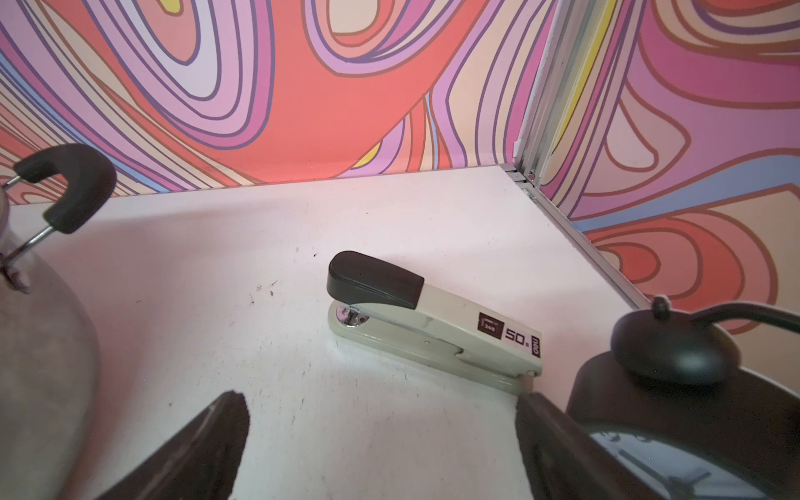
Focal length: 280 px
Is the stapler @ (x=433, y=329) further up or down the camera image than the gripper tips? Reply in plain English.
In the camera image, the stapler @ (x=433, y=329) appears further up.
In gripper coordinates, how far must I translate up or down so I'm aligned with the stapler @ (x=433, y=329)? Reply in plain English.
The up/down offset of the stapler @ (x=433, y=329) from the tool axis, in the gripper frame, is 4.0 centimetres down.
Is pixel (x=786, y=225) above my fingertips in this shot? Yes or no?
Yes.
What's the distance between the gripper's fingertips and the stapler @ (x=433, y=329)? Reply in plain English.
The fingertips are 9.6 centimetres from the stapler @ (x=433, y=329).
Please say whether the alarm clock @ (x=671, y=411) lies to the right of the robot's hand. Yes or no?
yes
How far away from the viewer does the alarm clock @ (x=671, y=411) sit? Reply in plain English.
The alarm clock @ (x=671, y=411) sits about 10.7 centimetres away.
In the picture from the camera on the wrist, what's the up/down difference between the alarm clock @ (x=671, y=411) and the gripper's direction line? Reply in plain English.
About 1.2 centimetres down.
